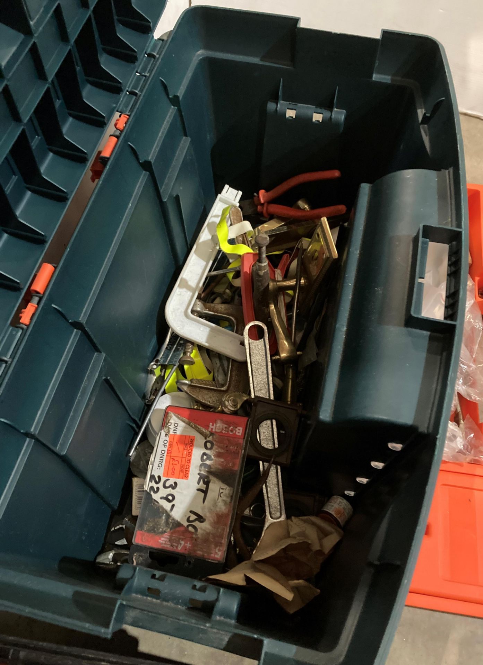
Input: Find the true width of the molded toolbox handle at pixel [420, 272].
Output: I'd say 52mm.
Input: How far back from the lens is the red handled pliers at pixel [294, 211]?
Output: Somewhere near 930mm.
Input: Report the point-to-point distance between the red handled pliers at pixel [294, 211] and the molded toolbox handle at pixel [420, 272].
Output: That's roughly 353mm.
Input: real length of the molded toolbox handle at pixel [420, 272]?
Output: Around 110mm long.
